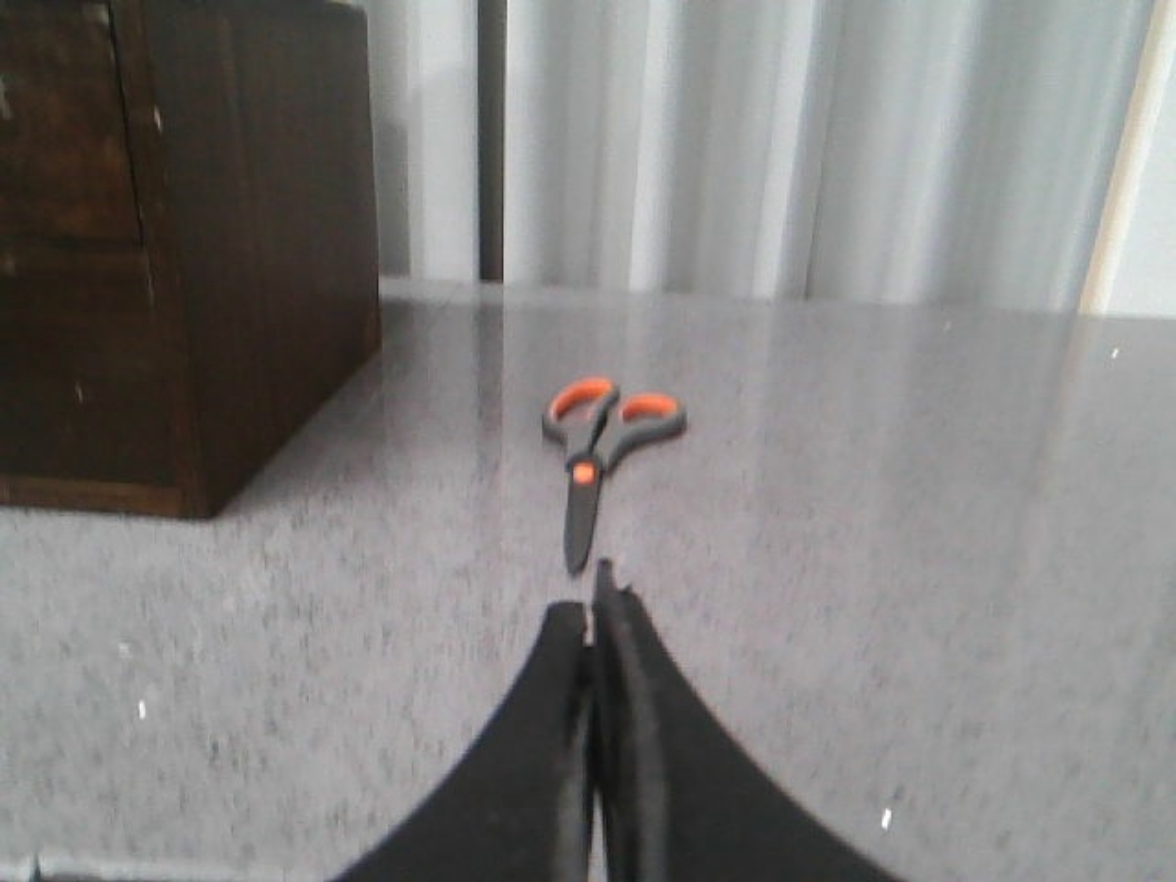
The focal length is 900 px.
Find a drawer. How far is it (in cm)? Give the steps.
Pixel: (46, 280)
Edge pixels: (75, 248), (75, 313)
Span in pixels = 313 − 248 = 65 px
Actual span ≈ 2.5 cm
Distance = focal length × actual span / span in pixels = 900 × 2.5 / 65 = 34.6 cm
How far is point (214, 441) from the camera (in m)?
0.386
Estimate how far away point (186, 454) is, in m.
0.374
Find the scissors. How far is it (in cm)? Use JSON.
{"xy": [598, 440], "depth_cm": 47.9}
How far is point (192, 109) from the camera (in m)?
0.345
